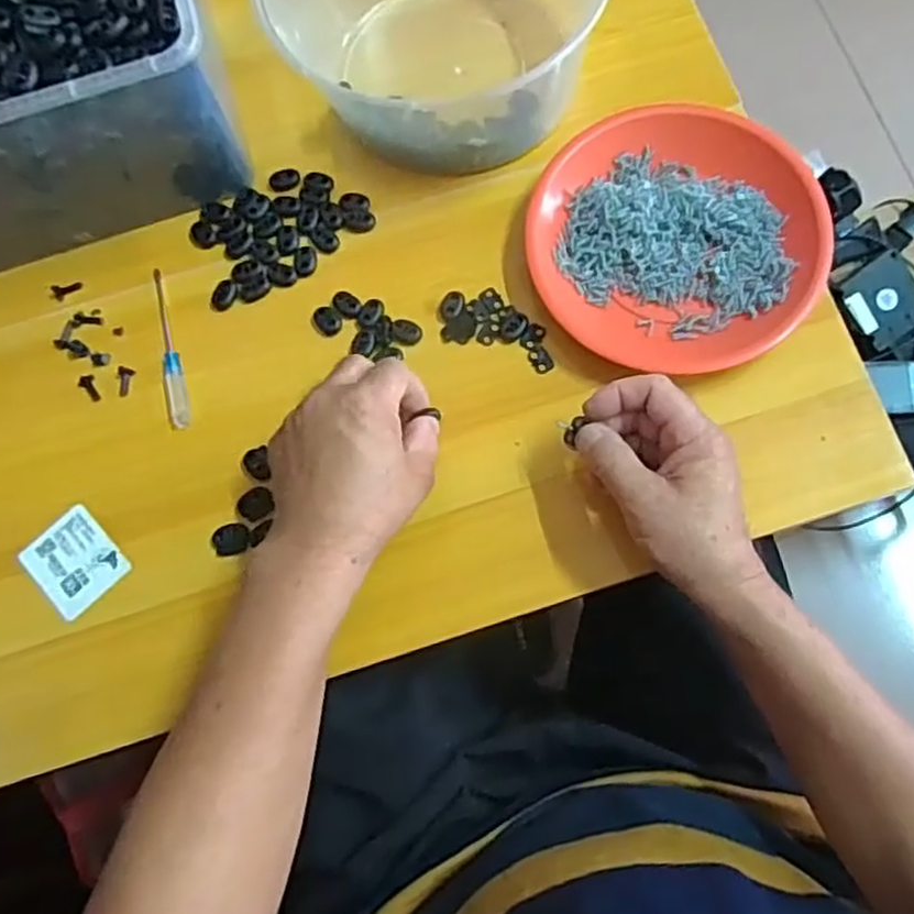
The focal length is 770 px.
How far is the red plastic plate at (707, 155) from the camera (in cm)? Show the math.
Opposite edges: (524, 239), (833, 239)
True size parallel to the image plane ≈ 20.6 cm
Size in pixels = 833 - 524 = 309 px
Distance = focal length × true size / size in pixels = 770 × 20.6 / 309 = 51.3 cm
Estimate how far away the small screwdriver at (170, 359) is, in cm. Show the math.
Opposite edges: (155, 269), (182, 429)
True size parallel to the image plane ≈ 10.9 cm
Size in pixels = √((182 - 155)² + (429 - 269)²) = 162 px
Distance = focal length × true size / size in pixels = 770 × 10.9 / 162 = 51.8 cm
